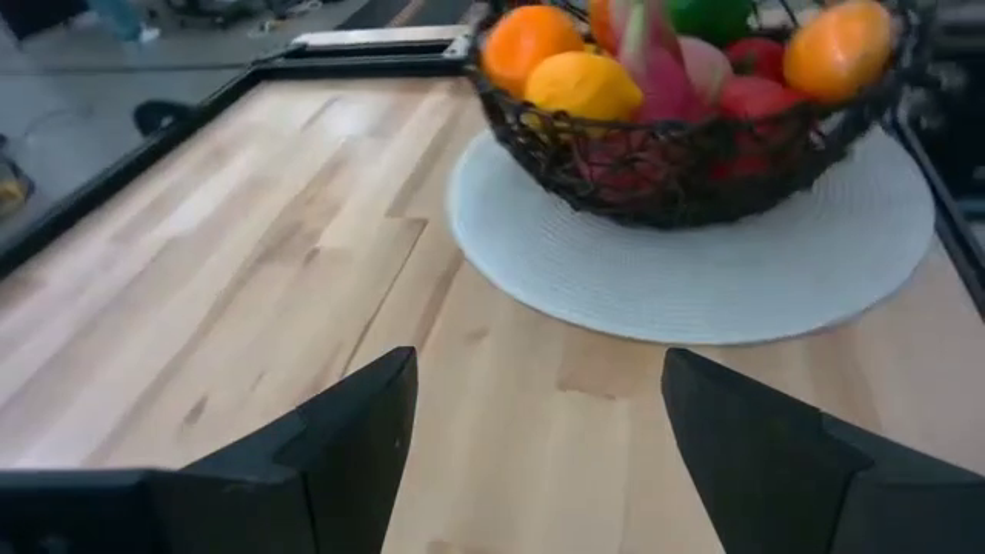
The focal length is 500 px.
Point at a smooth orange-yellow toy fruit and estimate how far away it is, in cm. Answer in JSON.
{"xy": [534, 33], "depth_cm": 32.1}
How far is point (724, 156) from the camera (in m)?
0.289
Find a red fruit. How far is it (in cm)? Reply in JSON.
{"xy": [754, 53], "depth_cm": 37.2}
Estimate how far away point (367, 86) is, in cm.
61.3
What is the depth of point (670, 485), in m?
0.238
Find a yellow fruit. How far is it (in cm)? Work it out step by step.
Pixel: (579, 83)
Edge pixels: (531, 74), (643, 96)
Apparent size = √((643 − 531)² + (96 − 74)²) = 114 px
True size ≈ 7.1 cm
Depth = focal length × true size ÷ apparent size = 500 × 7.1 ÷ 114 = 31.1 cm
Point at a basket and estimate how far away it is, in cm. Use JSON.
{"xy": [662, 174], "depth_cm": 30.1}
